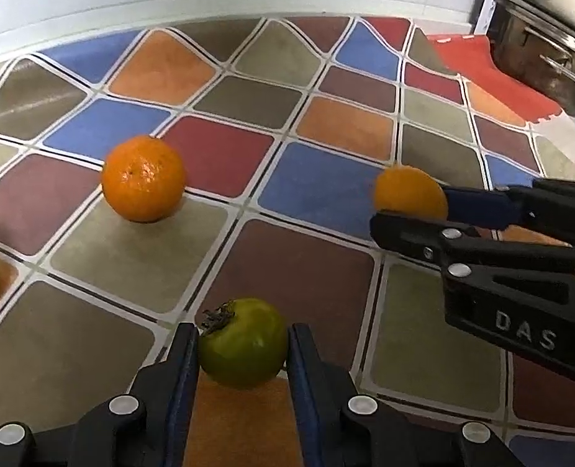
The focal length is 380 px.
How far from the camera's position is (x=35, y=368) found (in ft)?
0.392

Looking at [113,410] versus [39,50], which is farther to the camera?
[39,50]

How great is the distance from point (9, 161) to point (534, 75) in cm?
63.3

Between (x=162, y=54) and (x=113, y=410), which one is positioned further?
(x=162, y=54)

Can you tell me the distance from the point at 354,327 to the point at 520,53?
53.1 cm

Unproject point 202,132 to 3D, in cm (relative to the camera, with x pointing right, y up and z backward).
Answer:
(-5.5, 6.6, -23.8)

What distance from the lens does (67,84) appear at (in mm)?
241

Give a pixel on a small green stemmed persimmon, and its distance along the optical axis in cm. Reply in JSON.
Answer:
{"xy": [245, 342], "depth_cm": 10.6}

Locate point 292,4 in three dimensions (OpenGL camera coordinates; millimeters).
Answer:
(12, 234, -342)

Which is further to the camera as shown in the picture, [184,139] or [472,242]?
[184,139]

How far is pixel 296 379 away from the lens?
95 millimetres

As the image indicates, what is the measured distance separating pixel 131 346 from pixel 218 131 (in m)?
0.155

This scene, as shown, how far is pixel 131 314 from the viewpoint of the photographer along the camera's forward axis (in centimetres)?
14.5

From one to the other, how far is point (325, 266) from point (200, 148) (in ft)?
0.358

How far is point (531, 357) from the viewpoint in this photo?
0.286 feet

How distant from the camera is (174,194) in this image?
16.4cm

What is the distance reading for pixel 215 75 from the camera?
297 millimetres

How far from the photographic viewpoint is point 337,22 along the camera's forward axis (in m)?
0.352
